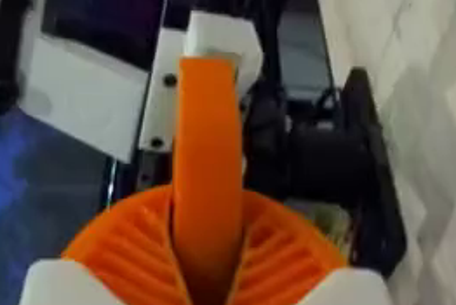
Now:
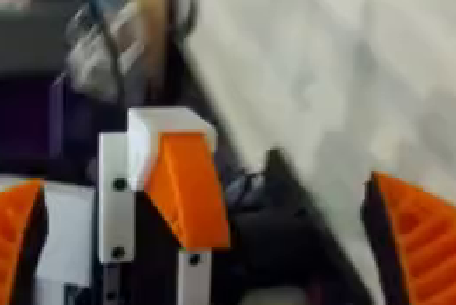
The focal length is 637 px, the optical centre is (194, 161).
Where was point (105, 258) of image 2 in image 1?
[144, 145]
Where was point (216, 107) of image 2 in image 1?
[320, 9]
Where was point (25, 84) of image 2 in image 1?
out of view
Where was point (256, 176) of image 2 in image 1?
[335, 92]
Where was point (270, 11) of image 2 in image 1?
out of view
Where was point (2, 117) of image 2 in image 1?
out of view
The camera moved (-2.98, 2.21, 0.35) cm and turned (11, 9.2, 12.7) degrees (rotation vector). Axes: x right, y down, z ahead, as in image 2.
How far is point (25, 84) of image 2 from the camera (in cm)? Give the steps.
Match in image 1: out of view, so can't triangulate
Estimated depth ≈ 183.7 cm
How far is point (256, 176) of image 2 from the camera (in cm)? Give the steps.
Match in image 1: (335, 92)
Lens distortion: small
Corrected for the turn = (335, 92) rotated by (-11, -9.2, -12.7) degrees = (226, 197)
Parallax in x = 226 − 256 = -30 px
Pixels from centre = 226 − 194 = 32 px
Depth = (focal length × move right − pixels from centre × move ahead) / parallax = (637 × (-2.98) − 32 × 0.35) / (-30) = (-1898.26 − 11.2) / (-30) = -1909.46 / (-30) = 63.6 cm
